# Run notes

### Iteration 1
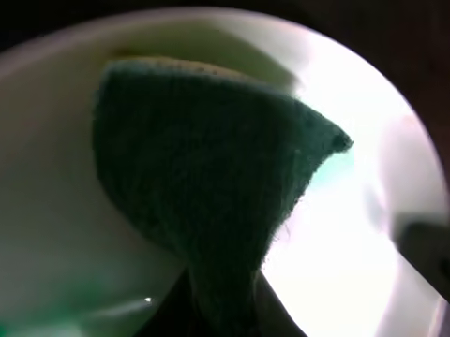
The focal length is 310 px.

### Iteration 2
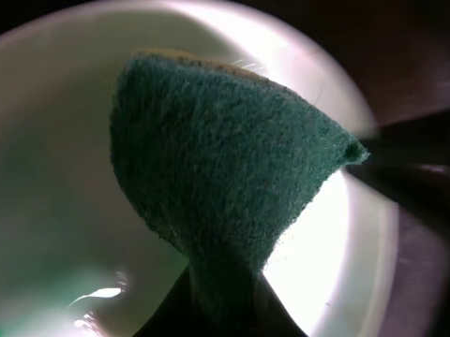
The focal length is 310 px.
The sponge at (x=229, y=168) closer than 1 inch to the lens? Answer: No.
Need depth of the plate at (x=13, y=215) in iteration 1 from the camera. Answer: Around 3.2 inches.
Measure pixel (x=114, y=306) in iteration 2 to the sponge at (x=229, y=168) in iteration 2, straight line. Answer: Around 2.5 inches.
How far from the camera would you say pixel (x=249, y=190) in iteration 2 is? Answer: Around 2.8 inches.
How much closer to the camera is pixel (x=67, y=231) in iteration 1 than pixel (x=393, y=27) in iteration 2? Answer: 2.9 inches.
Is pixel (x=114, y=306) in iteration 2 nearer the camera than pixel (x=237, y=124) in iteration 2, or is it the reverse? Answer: Pixel (x=237, y=124) in iteration 2.
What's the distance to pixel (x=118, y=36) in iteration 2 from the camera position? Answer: Around 3.7 inches.
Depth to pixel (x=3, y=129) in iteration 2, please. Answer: Around 3.3 inches.
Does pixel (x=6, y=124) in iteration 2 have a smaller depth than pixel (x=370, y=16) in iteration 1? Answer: Yes.
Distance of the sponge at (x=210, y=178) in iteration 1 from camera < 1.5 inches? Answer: No.
